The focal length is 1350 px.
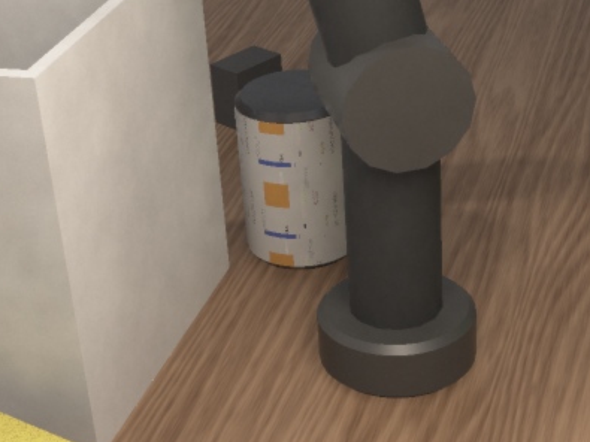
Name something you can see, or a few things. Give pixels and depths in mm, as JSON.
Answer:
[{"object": "can", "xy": [290, 172], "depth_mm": 828}]

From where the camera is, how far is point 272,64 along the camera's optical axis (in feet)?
3.447

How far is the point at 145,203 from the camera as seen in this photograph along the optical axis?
73.5cm

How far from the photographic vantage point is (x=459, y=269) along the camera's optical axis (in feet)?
2.808

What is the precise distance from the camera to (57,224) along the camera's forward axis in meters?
0.640

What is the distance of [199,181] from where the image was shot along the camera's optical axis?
0.808 meters

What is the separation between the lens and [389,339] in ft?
2.401

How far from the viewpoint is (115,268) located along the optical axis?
0.706 metres

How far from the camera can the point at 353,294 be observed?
2.450 ft

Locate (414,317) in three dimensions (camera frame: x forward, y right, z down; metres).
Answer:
(0.737, 0.064, 0.052)

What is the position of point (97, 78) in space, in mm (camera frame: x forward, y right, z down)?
(664, -97, -71)
